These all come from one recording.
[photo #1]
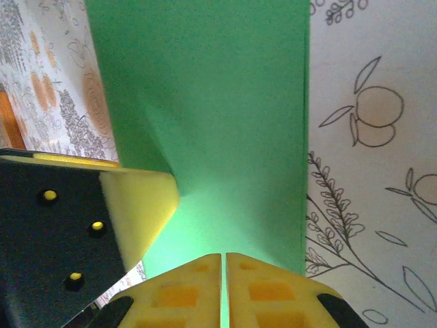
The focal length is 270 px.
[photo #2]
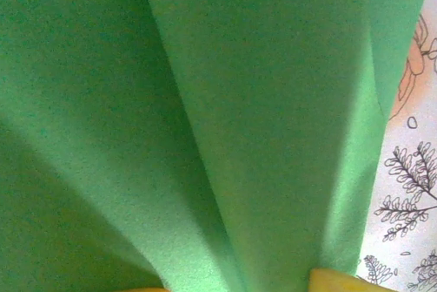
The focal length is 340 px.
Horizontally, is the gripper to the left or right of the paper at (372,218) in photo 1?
left
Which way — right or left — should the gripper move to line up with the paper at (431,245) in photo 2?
right
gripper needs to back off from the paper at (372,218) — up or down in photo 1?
down
